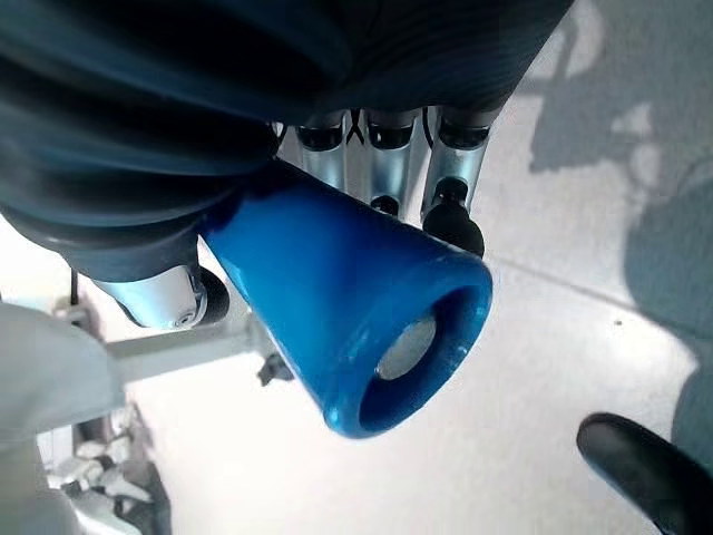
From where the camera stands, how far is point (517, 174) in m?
0.42

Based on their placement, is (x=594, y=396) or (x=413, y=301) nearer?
(x=413, y=301)

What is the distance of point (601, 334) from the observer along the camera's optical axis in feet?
1.28

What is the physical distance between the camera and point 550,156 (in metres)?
0.40

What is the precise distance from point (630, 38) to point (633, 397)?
36.7 centimetres

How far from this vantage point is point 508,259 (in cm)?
43.9

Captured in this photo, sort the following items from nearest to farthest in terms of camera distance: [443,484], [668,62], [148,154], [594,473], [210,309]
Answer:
1. [148,154]
2. [210,309]
3. [668,62]
4. [594,473]
5. [443,484]

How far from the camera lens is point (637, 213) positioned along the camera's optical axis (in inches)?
14.20

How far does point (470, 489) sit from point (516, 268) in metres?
0.30

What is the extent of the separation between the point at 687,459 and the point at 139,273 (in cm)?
50.8

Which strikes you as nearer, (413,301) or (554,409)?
(413,301)

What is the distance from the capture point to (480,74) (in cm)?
8.2

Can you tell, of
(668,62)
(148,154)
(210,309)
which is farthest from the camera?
(668,62)

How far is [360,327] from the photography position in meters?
0.06

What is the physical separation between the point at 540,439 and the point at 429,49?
47.9 cm

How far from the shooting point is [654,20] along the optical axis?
13.13 inches

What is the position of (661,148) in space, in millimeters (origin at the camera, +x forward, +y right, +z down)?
(344, 316, -133)

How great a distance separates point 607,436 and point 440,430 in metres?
0.20

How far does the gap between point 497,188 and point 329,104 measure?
1.370 feet

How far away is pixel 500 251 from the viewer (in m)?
0.44

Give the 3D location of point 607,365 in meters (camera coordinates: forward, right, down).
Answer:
(0.388, 0.294, 0.088)

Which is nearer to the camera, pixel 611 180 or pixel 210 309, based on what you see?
pixel 210 309

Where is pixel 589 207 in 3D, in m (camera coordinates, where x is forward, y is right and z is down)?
(0.385, 0.272, -0.083)
